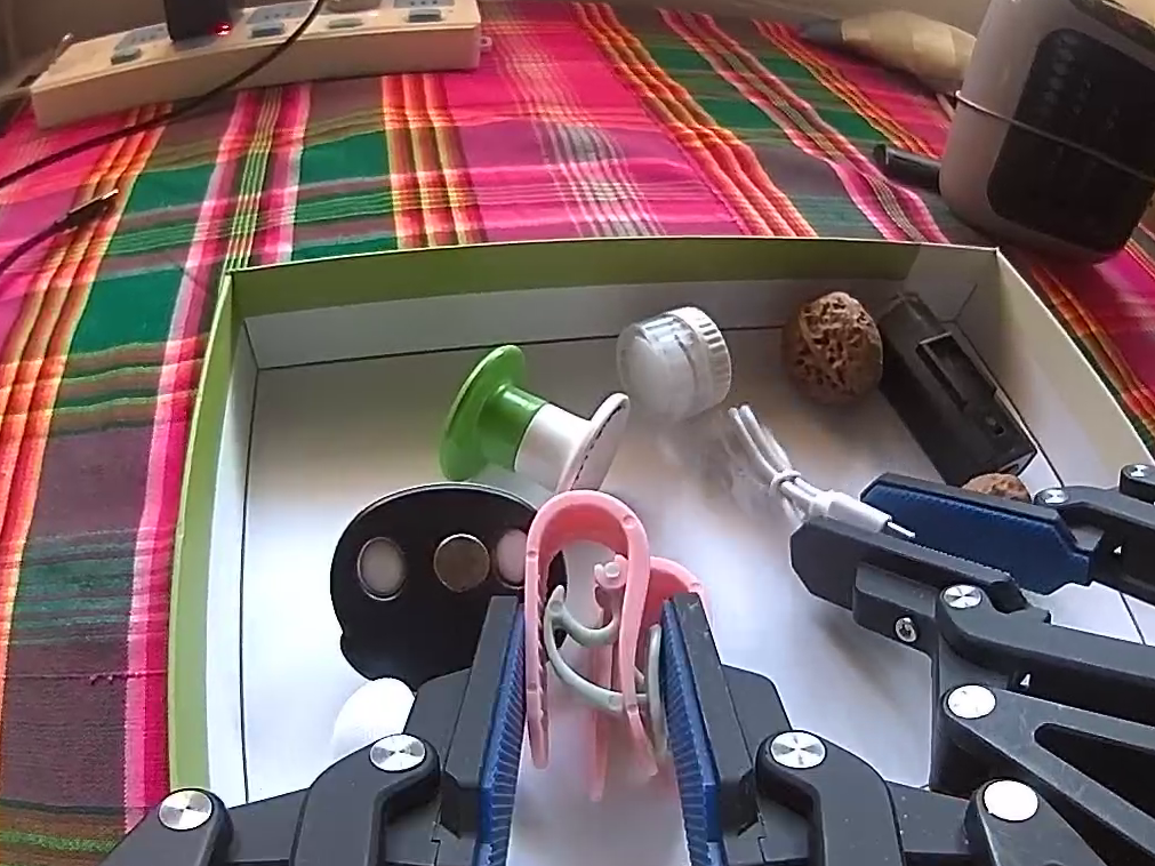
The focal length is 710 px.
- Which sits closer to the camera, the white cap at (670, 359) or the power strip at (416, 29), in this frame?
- the white cap
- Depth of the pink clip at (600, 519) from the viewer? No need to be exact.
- 12 centimetres
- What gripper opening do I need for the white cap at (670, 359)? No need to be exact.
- 3 centimetres
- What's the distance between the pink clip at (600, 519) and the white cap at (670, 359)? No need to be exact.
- 6 centimetres
